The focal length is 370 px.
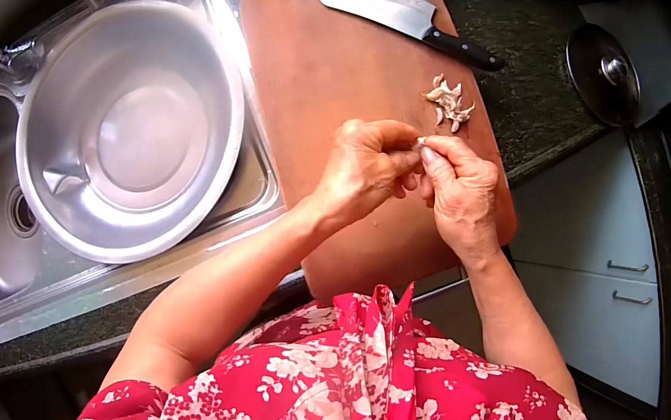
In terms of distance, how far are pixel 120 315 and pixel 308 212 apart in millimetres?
319

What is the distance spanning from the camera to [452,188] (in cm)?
29.6

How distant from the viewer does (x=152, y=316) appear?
10.73 inches

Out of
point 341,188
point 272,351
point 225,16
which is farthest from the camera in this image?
point 225,16

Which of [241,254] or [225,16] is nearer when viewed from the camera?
[241,254]

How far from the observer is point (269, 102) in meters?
0.389

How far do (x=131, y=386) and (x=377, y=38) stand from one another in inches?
17.00

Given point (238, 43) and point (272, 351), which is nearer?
point (272, 351)

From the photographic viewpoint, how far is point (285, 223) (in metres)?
0.288

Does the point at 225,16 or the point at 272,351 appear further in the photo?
the point at 225,16

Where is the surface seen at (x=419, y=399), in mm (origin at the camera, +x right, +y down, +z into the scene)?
(51, 117, 199)

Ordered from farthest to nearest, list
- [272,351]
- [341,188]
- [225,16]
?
[225,16] → [341,188] → [272,351]

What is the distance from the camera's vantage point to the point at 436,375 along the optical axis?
0.685 ft

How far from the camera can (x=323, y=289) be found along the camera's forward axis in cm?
40.3

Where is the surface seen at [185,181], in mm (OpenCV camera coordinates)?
(-208, -36, 474)

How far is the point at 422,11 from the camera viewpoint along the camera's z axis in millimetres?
408

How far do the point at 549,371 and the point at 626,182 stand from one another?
1.769 feet

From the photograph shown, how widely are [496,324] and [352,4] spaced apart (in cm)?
39.6

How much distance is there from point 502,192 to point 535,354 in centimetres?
20.8

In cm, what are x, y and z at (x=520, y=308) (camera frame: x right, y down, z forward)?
(17.0, 9.5, 29.9)

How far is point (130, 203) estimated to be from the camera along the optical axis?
0.468 meters

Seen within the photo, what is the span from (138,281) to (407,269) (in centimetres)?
33.1

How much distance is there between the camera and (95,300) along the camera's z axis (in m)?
0.398
